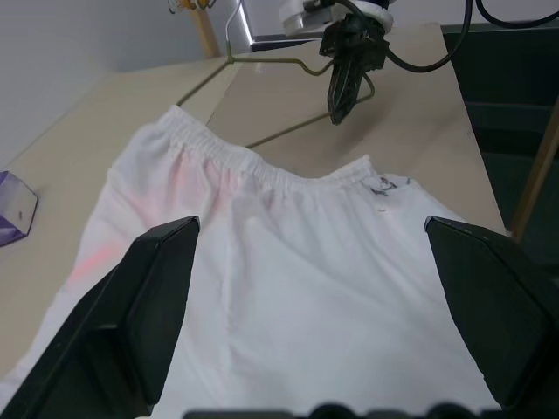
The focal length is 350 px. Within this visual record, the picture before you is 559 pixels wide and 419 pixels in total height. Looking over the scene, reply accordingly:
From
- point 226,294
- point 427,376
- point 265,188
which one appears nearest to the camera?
point 427,376

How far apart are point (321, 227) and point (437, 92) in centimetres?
28.1

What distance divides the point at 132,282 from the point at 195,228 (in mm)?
35

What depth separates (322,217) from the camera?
1.104 ft

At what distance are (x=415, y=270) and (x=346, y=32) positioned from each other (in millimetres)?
235

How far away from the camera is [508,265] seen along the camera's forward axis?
7.0 cm

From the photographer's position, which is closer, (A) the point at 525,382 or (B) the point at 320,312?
(A) the point at 525,382

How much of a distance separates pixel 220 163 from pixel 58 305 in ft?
0.71

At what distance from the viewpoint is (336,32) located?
0.34 meters

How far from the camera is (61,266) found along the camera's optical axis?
0.38m

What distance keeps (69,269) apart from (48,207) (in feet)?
0.50

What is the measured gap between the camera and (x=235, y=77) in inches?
25.94

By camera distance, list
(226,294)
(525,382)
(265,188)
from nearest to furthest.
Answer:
(525,382)
(226,294)
(265,188)

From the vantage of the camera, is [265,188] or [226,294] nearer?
[226,294]

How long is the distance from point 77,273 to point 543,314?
1.316 ft

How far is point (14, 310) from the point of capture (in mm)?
352

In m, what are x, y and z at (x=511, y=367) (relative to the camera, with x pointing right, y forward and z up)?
(0.047, 0.068, -0.031)

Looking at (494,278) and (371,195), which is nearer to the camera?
(494,278)

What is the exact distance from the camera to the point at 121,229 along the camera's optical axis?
1.262 ft

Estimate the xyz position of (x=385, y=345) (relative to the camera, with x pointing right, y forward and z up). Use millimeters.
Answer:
(75, 237, -92)

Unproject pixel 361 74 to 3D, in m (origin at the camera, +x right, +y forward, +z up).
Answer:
(0.091, 0.371, 0.149)

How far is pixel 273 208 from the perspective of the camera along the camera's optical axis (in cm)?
36.1

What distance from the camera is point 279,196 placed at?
14.61 inches
